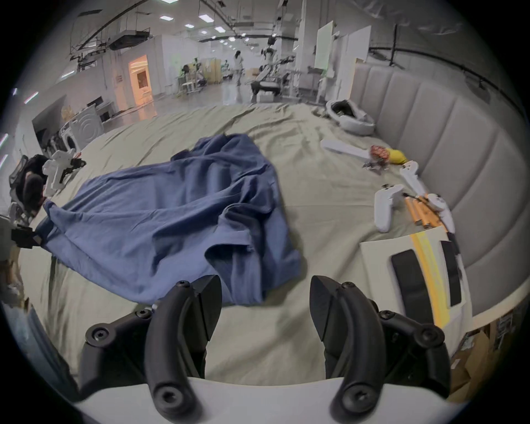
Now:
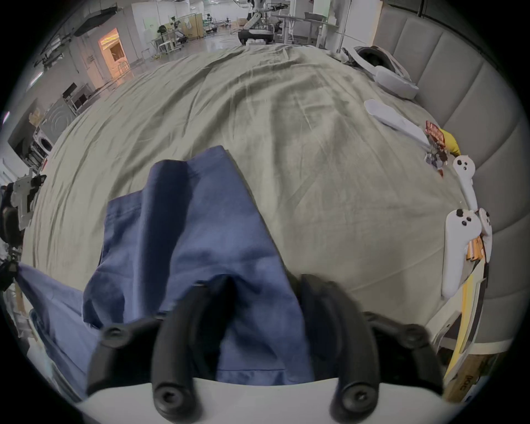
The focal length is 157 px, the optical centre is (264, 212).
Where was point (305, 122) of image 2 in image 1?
[282, 151]
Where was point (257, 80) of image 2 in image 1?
[261, 131]
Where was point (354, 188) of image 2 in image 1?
[300, 173]
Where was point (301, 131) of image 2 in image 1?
[279, 155]
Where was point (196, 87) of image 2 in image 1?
[228, 131]
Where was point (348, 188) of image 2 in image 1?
[297, 173]
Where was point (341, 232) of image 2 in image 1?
[291, 186]
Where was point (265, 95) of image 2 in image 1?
[264, 139]
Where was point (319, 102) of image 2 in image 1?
[292, 142]
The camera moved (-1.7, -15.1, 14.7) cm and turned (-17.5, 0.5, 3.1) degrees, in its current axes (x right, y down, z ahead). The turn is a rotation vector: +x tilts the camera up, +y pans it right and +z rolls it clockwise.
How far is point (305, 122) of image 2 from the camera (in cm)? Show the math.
In image 1: (282, 151)
Lens distortion: too large to triangulate
Estimated depth ≈ 15.6 cm
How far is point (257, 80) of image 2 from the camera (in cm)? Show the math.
In image 1: (261, 131)
Lens distortion: too large to triangulate
Estimated depth ≈ 19.6 cm
